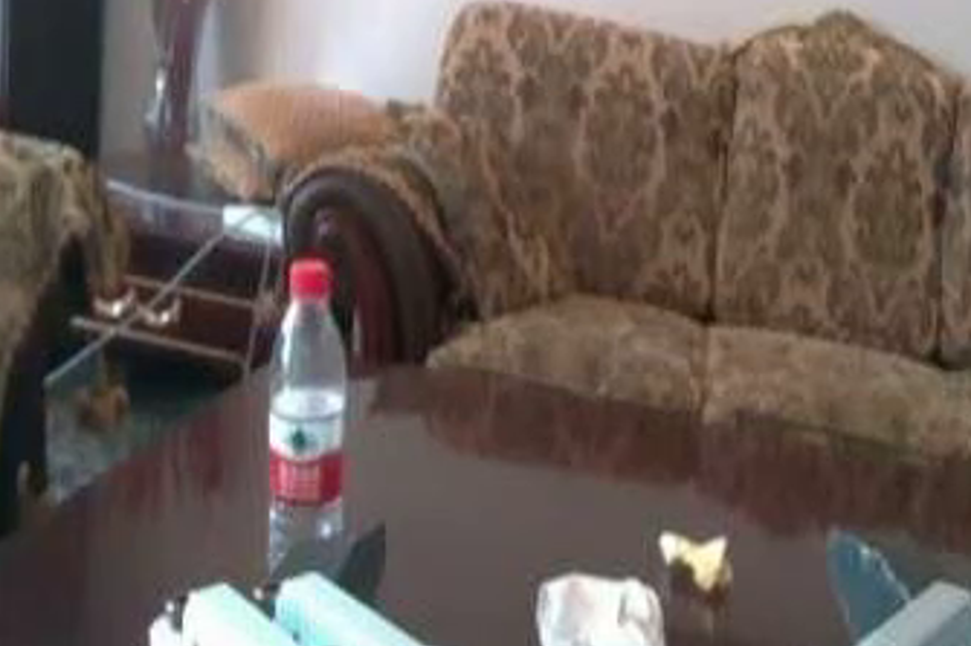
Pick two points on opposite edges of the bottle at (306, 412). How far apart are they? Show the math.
Actual size ≈ 6.0 cm
Edge pixels: (270, 412), (343, 413)
Size in pixels = √((343 − 270)² + (413 − 412)²) = 73 px
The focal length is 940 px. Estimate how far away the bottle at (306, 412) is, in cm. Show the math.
Depth = focal length × actual size ÷ size in pixels = 940 × 6.0 ÷ 73 = 77.3 cm
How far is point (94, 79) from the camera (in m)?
2.837
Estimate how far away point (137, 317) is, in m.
1.997
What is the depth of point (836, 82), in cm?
229.4
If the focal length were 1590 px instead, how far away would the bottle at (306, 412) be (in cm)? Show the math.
Depth = focal length × actual size ÷ size in pixels = 1590 × 6.0 ÷ 73 = 130.7 cm
